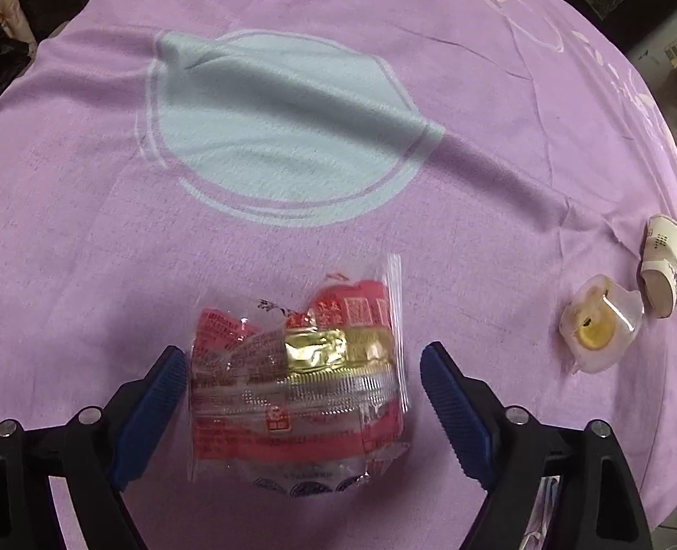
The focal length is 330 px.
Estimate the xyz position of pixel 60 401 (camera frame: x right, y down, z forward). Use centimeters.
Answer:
(-11.5, 5.7, 9.3)

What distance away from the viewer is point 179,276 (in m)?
0.121

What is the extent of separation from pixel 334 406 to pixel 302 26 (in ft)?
0.716

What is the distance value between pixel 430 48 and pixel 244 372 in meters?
0.242

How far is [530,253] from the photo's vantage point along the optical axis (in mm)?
168

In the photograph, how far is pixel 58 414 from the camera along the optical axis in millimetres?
92

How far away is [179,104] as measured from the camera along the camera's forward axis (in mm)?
135

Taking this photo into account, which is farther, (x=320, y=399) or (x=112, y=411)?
(x=320, y=399)

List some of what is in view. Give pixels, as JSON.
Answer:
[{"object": "small clear plastic cup", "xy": [597, 323]}, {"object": "white cup", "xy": [666, 270]}]

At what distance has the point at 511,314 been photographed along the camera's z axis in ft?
0.511

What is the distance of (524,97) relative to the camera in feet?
0.689

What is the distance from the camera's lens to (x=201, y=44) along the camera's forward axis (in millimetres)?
124

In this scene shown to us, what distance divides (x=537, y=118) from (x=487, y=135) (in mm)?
77

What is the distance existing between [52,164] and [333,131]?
0.148 meters

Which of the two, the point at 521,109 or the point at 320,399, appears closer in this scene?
the point at 320,399

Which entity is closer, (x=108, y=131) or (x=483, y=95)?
(x=108, y=131)

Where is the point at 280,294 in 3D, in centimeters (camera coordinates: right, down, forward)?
(-2.3, 0.8, 13.0)

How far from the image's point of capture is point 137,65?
0.408 ft
